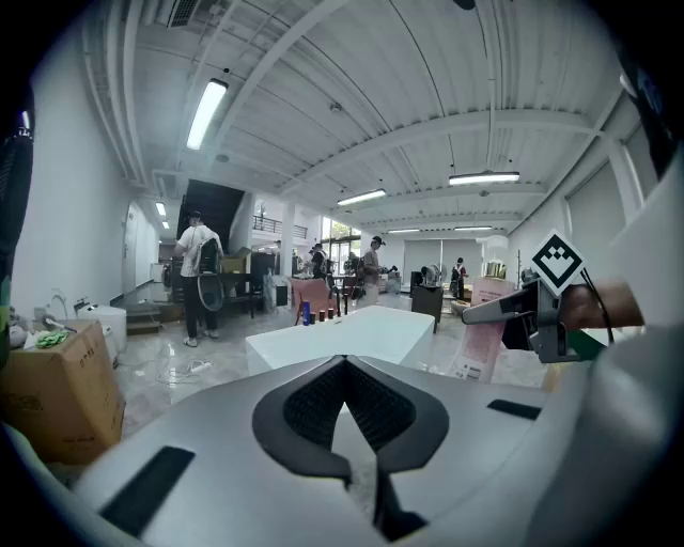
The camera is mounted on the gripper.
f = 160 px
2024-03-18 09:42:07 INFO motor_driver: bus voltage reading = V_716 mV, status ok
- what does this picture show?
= a wide fisheye view from a gripper in a large white room where several people are standing and working around tables.
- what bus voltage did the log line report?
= V_716 mV
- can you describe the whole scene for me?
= it's a big, bright indoor space with white walls, a white beamed ceiling and long strip lights. a few people are standing around the room, some of them wearing caps, and there's a white table in the middle with a few small items on it. a cardboard box sits on the left, and another gripper-like device with a black and white marker is on the right.
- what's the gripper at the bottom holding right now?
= it doesn't look like it's holding anything.
- Camera distance of the point at x=342, y=334, in cm? Digits only.
= 138
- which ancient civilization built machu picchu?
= the inca built it in the 15th century.
